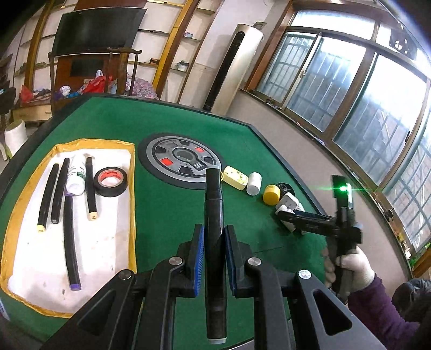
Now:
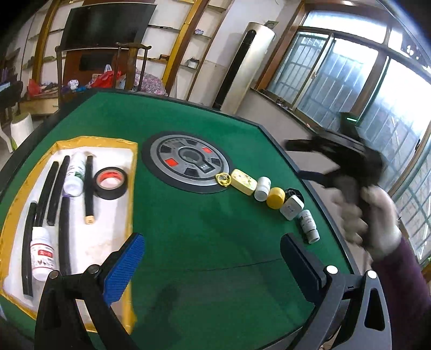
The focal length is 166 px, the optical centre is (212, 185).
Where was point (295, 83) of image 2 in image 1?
[284, 82]
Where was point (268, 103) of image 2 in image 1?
[257, 103]
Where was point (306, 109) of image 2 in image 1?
[296, 108]
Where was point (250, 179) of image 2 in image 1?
[242, 175]
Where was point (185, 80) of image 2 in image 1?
[175, 83]
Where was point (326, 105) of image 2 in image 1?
[315, 102]
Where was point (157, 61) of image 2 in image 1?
[147, 65]
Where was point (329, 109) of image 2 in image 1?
[318, 107]
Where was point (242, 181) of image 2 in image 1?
[234, 177]
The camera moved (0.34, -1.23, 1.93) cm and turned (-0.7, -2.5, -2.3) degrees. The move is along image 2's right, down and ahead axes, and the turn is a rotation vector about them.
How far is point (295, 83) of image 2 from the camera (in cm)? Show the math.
Same point in image 1: (284, 82)
Lens distortion: too large to triangulate
Depth ~ 150.6 cm
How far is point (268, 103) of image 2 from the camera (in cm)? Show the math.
Same point in image 1: (257, 103)
Lens distortion: too large to triangulate
Depth ~ 163.7 cm
